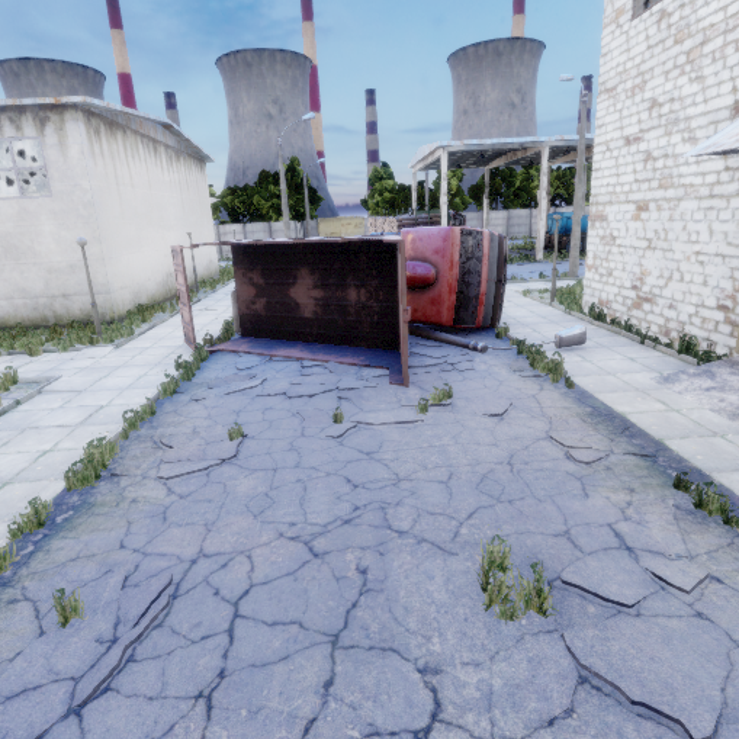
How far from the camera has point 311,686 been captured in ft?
12.7

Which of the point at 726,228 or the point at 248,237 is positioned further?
the point at 248,237

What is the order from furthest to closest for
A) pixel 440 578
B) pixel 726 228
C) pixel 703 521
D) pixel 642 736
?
pixel 726 228 > pixel 703 521 > pixel 440 578 > pixel 642 736

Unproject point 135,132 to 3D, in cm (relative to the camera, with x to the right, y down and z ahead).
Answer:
(-1068, -1083, 2031)

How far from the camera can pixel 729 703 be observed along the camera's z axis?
3.64 metres

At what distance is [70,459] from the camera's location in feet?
25.1

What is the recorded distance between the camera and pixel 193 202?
1111 inches

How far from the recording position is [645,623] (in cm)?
431

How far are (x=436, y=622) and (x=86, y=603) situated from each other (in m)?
3.43

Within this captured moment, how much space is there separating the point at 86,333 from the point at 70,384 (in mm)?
5434

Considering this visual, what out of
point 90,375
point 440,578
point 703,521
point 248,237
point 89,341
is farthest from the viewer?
point 248,237

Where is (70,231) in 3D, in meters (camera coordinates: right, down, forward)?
(-11.20, -5.19, 16.82)

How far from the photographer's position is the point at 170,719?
3654 millimetres

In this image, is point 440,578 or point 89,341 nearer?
point 440,578

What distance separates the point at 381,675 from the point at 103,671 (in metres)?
2.32

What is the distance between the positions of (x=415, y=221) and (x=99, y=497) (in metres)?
31.4

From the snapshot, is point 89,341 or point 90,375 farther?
point 89,341

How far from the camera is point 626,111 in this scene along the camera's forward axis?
12.9 meters

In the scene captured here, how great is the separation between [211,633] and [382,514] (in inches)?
91.4

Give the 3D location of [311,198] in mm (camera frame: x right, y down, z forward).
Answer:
(-7148, -21019, 55249)

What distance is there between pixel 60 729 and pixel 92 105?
62.7 ft

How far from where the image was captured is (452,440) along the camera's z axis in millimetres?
7721

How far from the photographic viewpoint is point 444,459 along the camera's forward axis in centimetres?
715
